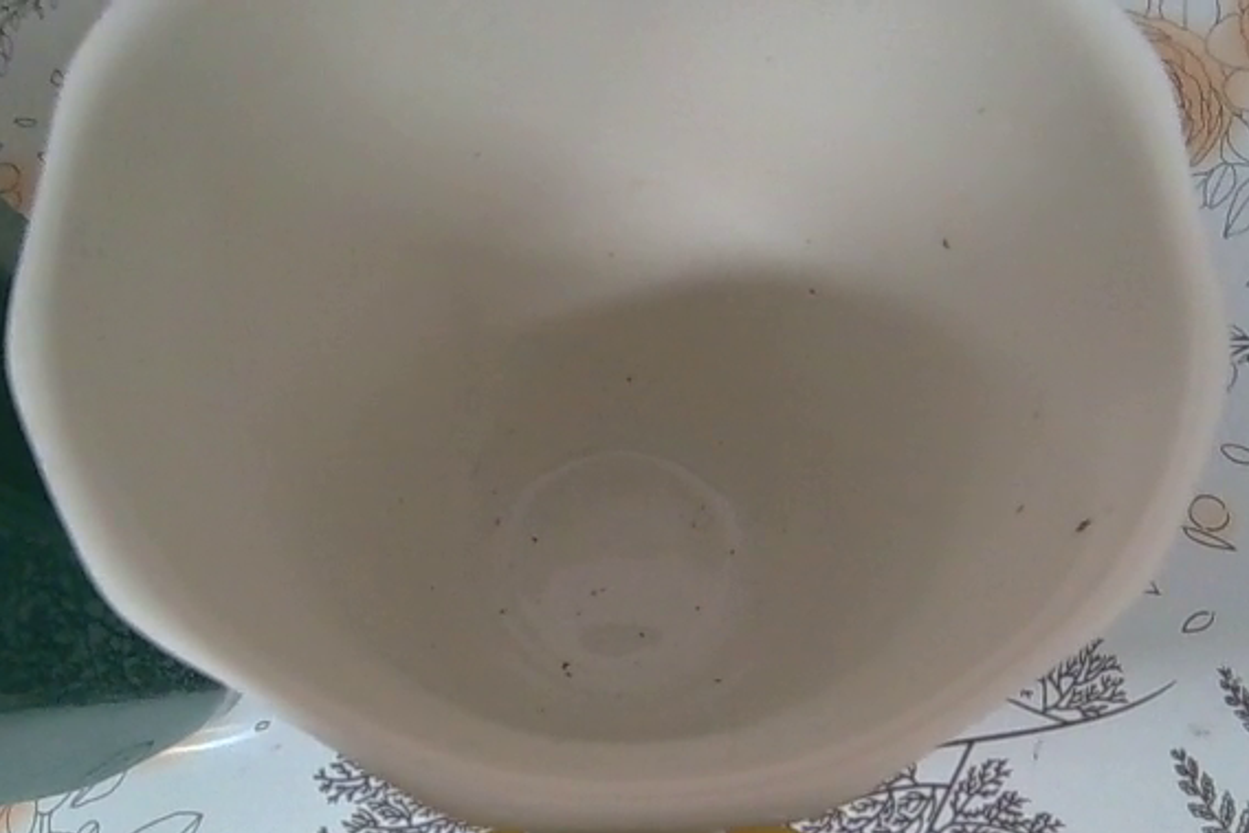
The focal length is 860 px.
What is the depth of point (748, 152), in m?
0.091
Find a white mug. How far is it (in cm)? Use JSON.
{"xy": [564, 532], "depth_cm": 14.7}
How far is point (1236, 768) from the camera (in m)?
0.156
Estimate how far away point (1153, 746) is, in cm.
15.7
